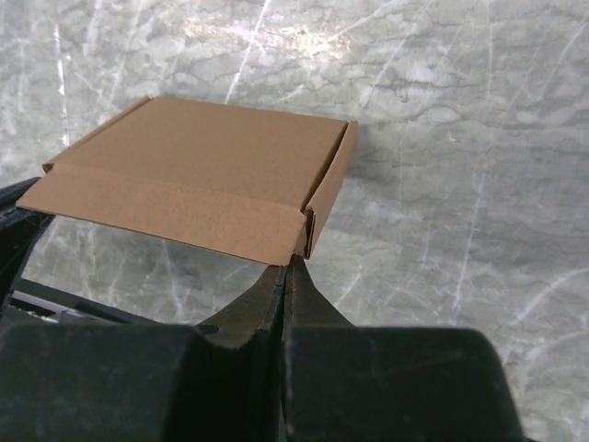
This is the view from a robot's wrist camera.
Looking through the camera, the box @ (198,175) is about 16 centimetres away.
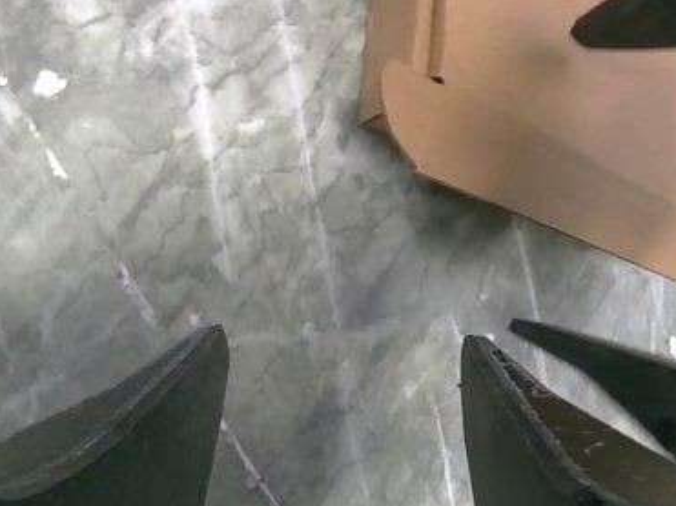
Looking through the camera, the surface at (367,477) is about 19 centimetres away.
